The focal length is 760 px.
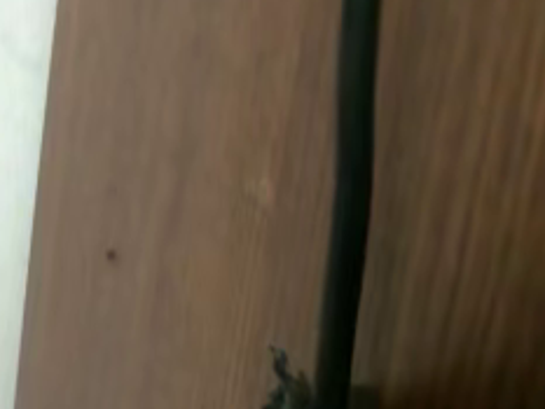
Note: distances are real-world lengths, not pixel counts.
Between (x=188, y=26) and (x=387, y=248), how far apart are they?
80 mm

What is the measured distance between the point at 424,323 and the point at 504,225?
0.062ft

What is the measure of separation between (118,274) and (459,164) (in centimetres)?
12.8

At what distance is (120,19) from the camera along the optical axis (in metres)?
0.20

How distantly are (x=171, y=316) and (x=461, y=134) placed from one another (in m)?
0.10

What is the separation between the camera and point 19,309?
27.1 cm

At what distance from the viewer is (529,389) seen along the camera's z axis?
0.08m

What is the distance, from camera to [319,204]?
0.386ft

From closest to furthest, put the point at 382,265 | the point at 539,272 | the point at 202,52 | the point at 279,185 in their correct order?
the point at 539,272 → the point at 382,265 → the point at 279,185 → the point at 202,52

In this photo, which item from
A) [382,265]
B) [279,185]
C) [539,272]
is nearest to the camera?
[539,272]

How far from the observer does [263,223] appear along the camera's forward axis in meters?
0.13

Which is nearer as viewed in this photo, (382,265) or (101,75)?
(382,265)

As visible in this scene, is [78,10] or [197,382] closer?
[197,382]

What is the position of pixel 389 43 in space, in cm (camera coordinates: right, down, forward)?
(1.6, -2.2, 10.2)

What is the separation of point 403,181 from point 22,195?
18.9 cm

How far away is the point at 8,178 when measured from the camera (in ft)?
0.84

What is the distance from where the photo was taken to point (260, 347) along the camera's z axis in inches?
5.30

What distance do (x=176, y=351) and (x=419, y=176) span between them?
0.09m

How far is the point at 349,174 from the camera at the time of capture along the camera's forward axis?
10.4cm

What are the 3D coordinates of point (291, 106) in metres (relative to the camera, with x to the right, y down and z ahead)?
(0.003, -0.016, 0.126)

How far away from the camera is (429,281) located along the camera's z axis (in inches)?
3.77

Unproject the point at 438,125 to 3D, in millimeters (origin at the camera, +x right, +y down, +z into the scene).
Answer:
(21, -10, 94)
